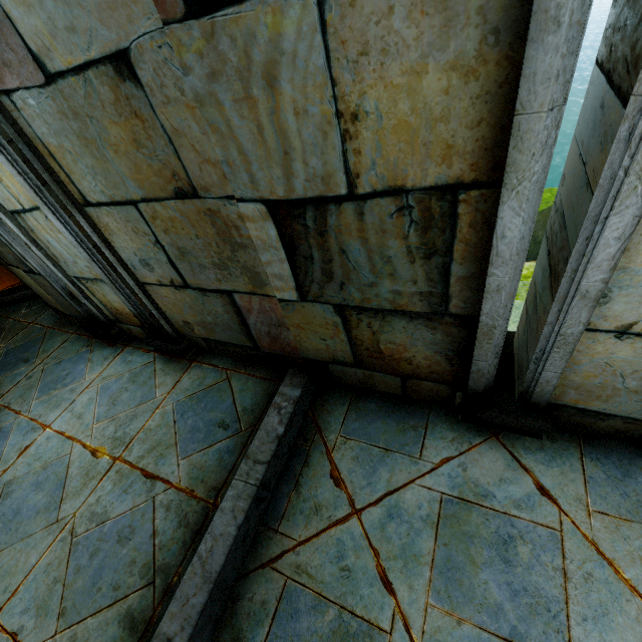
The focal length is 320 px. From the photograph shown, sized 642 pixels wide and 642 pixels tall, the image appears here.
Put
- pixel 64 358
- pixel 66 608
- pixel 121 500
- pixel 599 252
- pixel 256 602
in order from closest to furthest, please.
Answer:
1. pixel 599 252
2. pixel 256 602
3. pixel 66 608
4. pixel 121 500
5. pixel 64 358

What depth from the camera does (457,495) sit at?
1.77 m

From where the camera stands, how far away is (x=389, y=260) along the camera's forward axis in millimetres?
1479

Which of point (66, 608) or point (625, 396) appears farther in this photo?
point (66, 608)

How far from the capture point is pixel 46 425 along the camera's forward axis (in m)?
2.81

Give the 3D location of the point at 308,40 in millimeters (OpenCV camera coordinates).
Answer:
(-39, -873, 1000)

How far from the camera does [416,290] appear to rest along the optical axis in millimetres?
1546

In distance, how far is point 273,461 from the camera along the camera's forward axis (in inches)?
80.7

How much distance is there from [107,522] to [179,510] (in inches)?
19.6

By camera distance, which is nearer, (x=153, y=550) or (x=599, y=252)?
(x=599, y=252)

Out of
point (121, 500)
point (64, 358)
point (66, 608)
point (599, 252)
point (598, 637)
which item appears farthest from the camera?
point (64, 358)

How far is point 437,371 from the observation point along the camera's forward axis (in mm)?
1929

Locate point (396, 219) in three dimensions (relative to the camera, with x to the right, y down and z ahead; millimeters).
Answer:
(311, -418, 1319)

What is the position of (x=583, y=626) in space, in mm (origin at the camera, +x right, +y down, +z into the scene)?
(1094, 1274, 1339)

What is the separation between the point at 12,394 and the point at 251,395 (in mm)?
2619

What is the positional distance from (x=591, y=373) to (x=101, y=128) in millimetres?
2620

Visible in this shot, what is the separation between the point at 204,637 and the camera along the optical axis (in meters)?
1.56

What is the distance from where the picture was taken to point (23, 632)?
69.4 inches

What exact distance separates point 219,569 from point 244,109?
2.13 meters

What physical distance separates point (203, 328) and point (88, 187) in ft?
3.99

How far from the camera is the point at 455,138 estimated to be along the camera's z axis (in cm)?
104

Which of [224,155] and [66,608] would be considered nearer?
[224,155]

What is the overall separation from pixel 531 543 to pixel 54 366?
14.0ft
